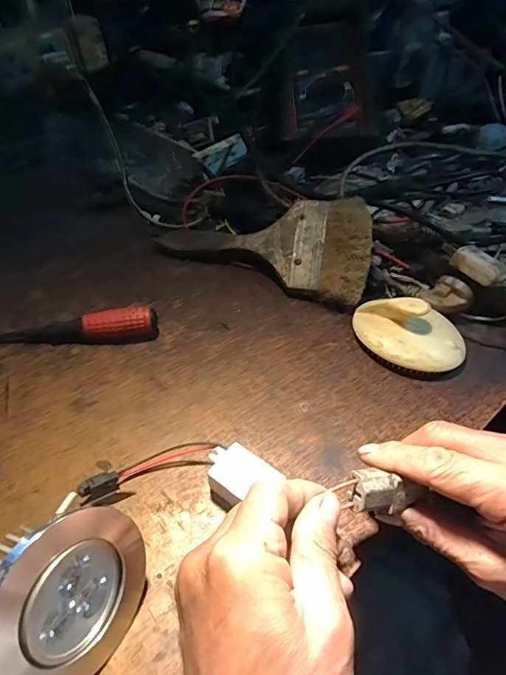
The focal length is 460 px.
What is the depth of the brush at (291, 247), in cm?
44.0
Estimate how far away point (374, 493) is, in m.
0.250
